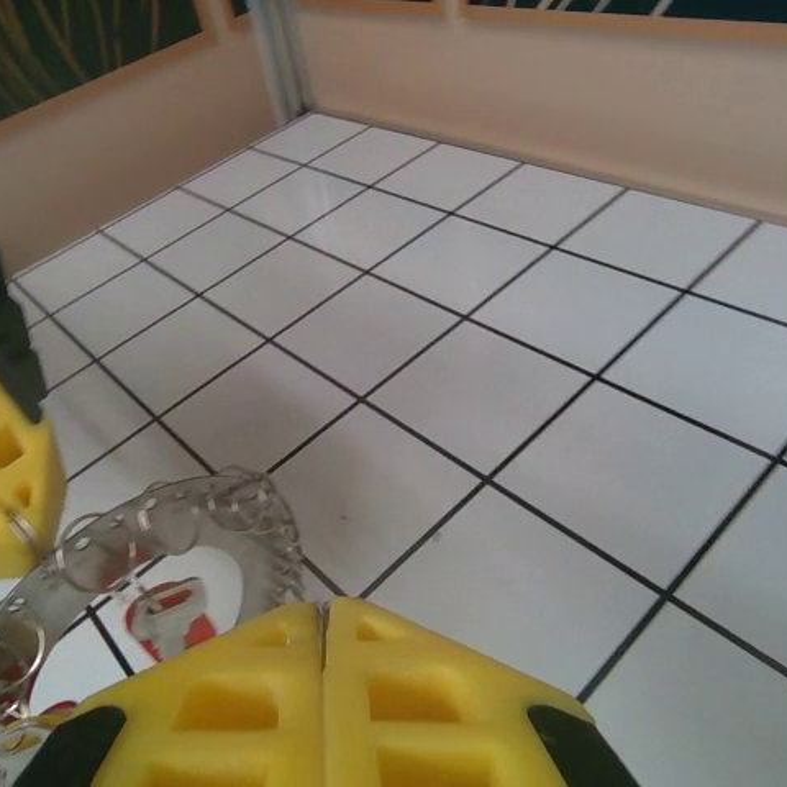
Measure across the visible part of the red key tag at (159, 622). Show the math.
Actual span: about 2.4 cm
Edges: (133, 636), (205, 600)
Apparent span = sqrt((205 - 133)^2 + (636 - 600)^2) = 80 px
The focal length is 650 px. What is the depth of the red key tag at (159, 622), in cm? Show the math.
Distance from the camera = focal length * actual span / apparent span = 650 * 2.4 / 80 = 19.5 cm
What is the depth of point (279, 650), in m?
0.08
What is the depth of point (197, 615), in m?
0.21
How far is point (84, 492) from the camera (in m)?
0.41
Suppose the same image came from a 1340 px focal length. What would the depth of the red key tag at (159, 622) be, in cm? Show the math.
Distance from the camera = focal length * actual span / apparent span = 1340 * 2.4 / 80 = 40.2 cm
